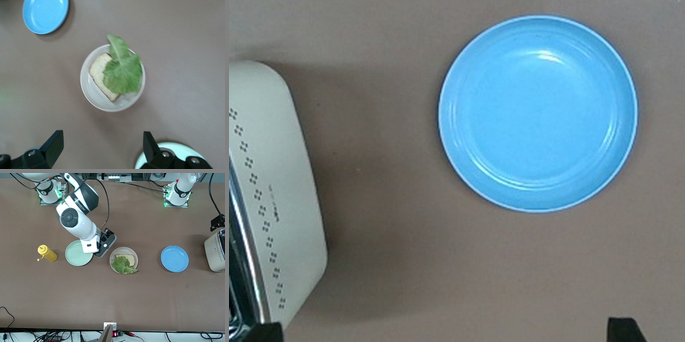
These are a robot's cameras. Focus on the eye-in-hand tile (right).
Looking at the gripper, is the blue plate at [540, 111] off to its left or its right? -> right
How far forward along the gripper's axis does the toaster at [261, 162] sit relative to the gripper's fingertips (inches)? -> 11.0 inches
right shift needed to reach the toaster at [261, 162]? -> no
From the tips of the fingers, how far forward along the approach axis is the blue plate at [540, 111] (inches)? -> 15.8 inches
